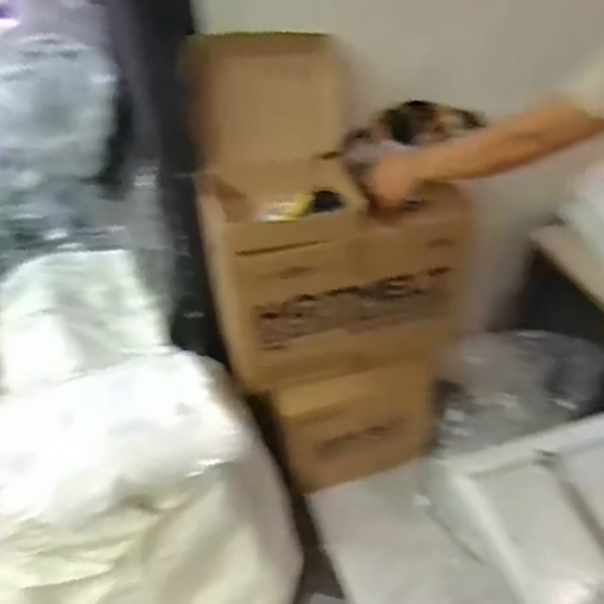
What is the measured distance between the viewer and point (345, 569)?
1.56 metres

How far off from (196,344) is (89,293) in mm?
313

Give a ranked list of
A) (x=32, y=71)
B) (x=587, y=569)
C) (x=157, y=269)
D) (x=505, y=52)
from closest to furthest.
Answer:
1. (x=587, y=569)
2. (x=505, y=52)
3. (x=157, y=269)
4. (x=32, y=71)

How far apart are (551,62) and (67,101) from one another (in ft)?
5.71

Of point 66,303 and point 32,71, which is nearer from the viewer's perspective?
point 66,303

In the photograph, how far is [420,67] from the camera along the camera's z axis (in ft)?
4.39

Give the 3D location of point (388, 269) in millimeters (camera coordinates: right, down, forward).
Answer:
(186, -69, 1395)

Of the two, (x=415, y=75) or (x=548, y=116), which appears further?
(x=415, y=75)

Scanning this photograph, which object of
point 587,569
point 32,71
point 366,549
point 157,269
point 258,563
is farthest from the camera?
point 32,71

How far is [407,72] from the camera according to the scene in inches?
53.33

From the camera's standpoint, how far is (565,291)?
1.73m

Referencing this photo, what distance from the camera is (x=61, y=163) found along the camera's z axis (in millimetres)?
2347

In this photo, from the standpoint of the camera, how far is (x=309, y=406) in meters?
1.59

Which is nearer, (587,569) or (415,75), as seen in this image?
(587,569)

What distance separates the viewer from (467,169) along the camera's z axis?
1.13 meters

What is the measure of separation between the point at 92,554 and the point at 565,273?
1.33 m

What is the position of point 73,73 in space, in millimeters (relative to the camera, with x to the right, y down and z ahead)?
(-784, -783, 2345)

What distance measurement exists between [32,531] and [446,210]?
1.00m

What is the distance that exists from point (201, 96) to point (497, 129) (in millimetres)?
605

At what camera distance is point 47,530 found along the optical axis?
121.2 cm

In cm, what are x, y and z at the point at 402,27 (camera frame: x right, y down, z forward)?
(19.8, -53.6, 130.8)

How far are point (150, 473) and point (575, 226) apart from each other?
4.095 feet

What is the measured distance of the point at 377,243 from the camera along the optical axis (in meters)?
1.36
